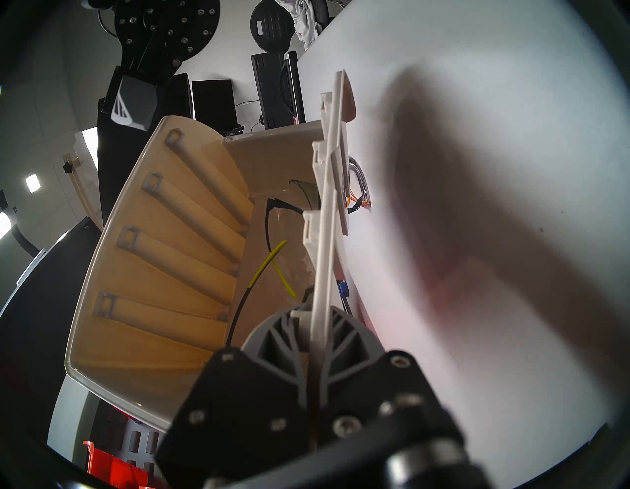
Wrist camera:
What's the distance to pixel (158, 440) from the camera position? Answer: Roughly 16.6 in.
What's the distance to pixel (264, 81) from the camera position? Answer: Roughly 36.1 in.
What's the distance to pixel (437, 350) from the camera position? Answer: Roughly 8.2 in.
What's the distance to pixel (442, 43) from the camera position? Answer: Roughly 4.6 in.
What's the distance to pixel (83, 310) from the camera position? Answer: Roughly 5.3 in.
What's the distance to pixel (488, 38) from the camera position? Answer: Roughly 3.3 in.
